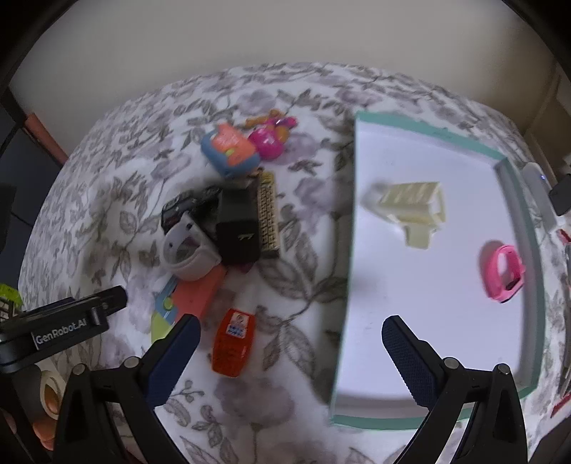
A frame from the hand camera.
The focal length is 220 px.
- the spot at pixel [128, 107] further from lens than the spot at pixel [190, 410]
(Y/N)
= Y
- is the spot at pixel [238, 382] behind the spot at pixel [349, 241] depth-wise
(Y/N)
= N
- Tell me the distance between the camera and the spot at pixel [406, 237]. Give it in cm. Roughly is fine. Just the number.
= 17
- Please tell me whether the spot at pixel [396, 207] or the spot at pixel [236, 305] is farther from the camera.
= spot at pixel [236, 305]
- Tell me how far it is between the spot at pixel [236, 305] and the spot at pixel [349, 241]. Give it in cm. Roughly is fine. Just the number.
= 11
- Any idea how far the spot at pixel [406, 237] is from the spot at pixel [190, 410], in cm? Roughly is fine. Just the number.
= 25
